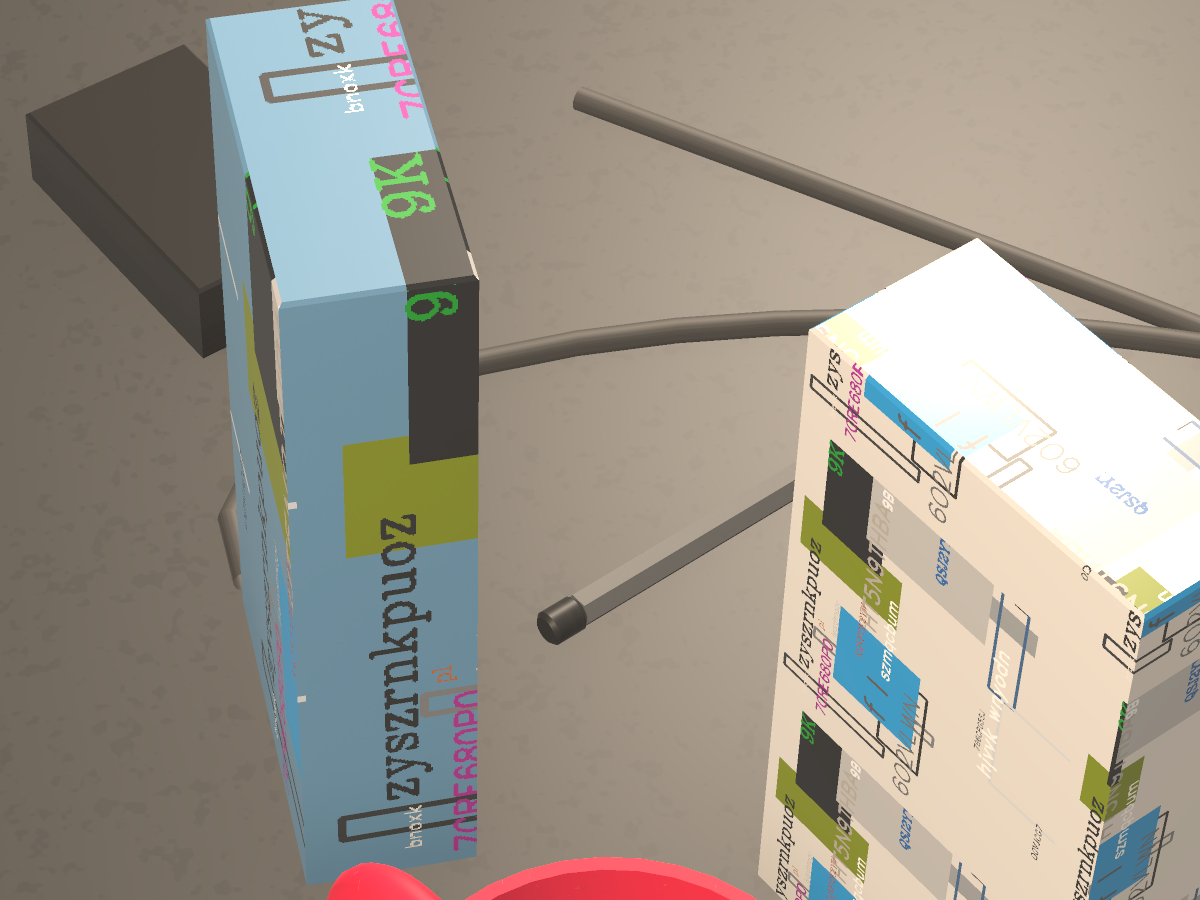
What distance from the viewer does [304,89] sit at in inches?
28.18

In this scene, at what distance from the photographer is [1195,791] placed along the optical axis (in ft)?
2.286

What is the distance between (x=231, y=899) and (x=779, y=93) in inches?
11.54

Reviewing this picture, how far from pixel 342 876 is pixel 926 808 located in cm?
11.4

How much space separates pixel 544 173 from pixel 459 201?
24 millimetres

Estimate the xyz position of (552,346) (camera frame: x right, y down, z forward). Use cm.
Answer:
(-1.2, -2.5, 90.7)

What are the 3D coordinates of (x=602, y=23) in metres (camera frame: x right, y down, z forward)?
(0.001, -0.114, 1.000)

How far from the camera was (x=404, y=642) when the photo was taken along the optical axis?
0.749 meters

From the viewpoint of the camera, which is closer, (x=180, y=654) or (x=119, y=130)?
(x=180, y=654)

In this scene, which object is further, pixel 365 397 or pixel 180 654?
pixel 180 654

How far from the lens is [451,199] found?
2.282 feet

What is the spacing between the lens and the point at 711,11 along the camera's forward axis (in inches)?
39.56

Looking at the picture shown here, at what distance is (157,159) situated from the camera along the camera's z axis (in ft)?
3.030

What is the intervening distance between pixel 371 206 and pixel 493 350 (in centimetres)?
21.3

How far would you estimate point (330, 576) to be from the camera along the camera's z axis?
2.395 ft

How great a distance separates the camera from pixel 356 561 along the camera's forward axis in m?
0.729

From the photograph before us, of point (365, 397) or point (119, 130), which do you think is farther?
point (119, 130)
